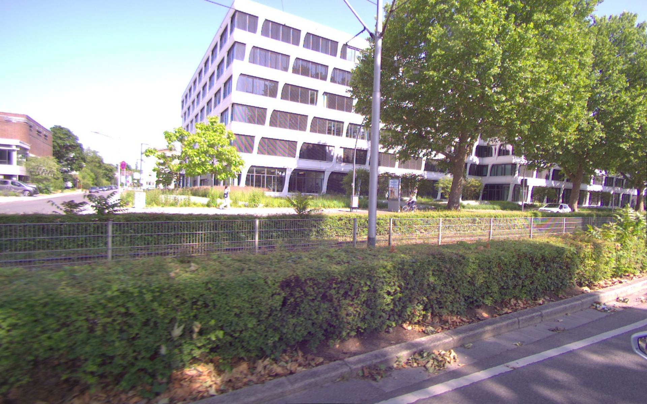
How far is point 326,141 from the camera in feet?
151

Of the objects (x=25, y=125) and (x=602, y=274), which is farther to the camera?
(x=25, y=125)

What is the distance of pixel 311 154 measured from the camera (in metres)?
45.3

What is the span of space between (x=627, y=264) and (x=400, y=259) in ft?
21.0

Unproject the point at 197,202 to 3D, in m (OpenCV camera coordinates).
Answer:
(-9.36, -0.11, 24.20)

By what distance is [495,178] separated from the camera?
61022 millimetres

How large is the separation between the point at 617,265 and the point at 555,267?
2.33m

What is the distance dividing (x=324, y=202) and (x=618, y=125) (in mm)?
34753

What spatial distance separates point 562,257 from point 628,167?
72.5m

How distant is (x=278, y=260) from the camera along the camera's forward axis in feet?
22.2

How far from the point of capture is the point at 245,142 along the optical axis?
1595 inches

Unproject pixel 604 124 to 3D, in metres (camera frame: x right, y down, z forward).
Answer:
(33.94, -9.36, 40.48)

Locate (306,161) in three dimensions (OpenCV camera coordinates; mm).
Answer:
(-2636, -5552, 44828)

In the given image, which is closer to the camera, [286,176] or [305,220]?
[305,220]

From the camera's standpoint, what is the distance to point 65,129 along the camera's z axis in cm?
7910

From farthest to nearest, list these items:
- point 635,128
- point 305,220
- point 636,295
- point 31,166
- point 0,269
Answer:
1. point 31,166
2. point 635,128
3. point 305,220
4. point 636,295
5. point 0,269

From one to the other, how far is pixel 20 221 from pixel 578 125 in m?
46.9

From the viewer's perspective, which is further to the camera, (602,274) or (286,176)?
(286,176)

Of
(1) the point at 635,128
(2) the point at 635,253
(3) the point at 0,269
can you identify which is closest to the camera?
(3) the point at 0,269

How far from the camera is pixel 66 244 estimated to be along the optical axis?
306 inches

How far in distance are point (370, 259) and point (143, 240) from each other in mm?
7146

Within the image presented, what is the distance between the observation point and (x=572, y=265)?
5.83 m

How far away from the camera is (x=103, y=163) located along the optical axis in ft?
69.8
